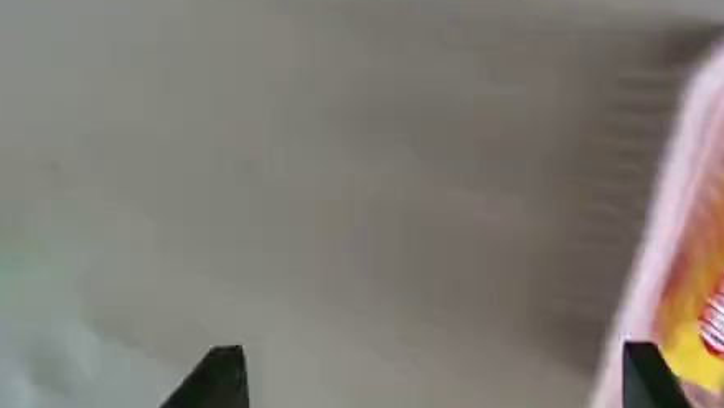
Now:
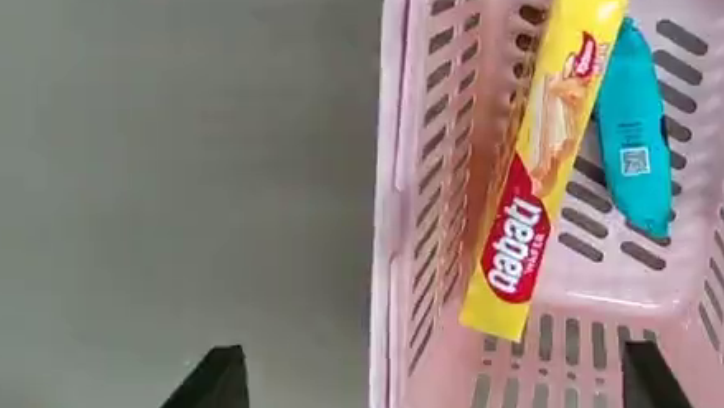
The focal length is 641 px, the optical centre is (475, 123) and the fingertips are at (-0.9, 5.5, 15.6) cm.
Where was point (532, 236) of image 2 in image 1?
out of view
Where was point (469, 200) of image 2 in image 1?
[691, 258]
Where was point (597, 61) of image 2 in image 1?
out of view
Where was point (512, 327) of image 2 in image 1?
[710, 379]
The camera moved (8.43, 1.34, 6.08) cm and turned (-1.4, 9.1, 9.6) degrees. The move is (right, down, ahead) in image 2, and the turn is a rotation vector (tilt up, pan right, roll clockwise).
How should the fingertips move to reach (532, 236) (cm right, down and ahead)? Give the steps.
Match in image 1: out of view, so can't triangulate
Depth ≈ 32.5 cm
Right of the camera = (x − centre x) × depth / focal length = (532 − 475) × 32.5 / 641 = 2.9 cm
Down from the camera = (y − centre y) × depth / focal length = (236 − 123) × 32.5 / 641 = 5.7 cm
From the fingertips = (right, down, depth) − fingertips = (2.9, 5.7, 32.5) − (-0.9, 5.5, 15.6) = (3.8, 0.2, 16.9) cm
Between the fingers? no
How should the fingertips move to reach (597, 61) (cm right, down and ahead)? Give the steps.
Match in image 1: out of view, so can't triangulate
Depth ≈ 29.8 cm
Right of the camera = (x − centre x) × depth / focal length = (597 − 475) × 29.8 / 641 = 5.7 cm
Down from the camera = (y − centre y) × depth / focal length = (61 − 123) × 29.8 / 641 = -2.9 cm
From the fingertips = (right, down, depth) − fingertips = (5.7, -2.9, 29.8) − (-0.9, 5.5, 15.6) = (6.6, -8.4, 14.2) cm
Between the fingers? no
